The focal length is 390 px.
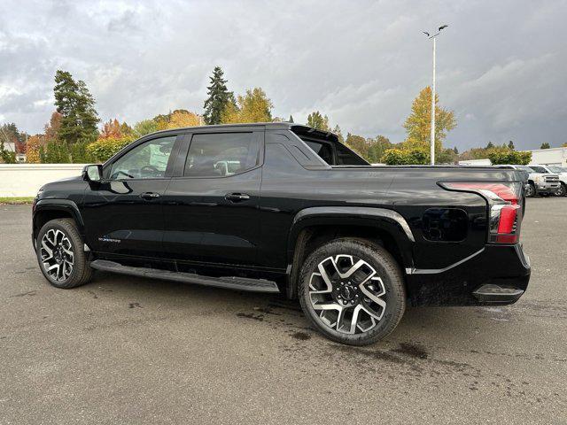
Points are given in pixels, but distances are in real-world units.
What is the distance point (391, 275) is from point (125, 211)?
2.72 m

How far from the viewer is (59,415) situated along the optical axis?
2.28m

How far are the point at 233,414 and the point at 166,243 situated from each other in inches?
77.2

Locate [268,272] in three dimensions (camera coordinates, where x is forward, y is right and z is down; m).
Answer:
(3.46, -0.13, 0.53)

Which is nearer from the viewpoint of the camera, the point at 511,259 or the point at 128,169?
the point at 511,259

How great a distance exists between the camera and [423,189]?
287cm

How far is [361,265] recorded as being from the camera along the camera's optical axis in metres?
3.07

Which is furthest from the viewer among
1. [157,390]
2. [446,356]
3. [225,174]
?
[225,174]

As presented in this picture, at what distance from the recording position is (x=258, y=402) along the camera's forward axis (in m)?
2.42

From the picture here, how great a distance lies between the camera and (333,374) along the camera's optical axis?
2.74 meters

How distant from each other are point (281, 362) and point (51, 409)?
1.48m

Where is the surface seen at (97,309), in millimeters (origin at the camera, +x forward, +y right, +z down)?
(3984, -1889, 982)

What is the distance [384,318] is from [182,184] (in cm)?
219

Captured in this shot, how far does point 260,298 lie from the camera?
170 inches

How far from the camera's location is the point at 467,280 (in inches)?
112

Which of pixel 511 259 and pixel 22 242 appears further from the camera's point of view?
pixel 22 242

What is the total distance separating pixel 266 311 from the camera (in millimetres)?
3961

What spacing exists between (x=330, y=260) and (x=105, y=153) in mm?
23540

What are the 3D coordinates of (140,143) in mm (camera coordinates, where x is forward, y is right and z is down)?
(4223, -1536, -737)

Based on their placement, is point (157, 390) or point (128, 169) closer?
point (157, 390)

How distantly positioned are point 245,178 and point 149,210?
3.63ft

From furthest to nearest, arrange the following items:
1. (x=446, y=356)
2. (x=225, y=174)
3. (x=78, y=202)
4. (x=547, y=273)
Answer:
(x=547, y=273) > (x=78, y=202) > (x=225, y=174) > (x=446, y=356)

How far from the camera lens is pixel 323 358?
299 cm
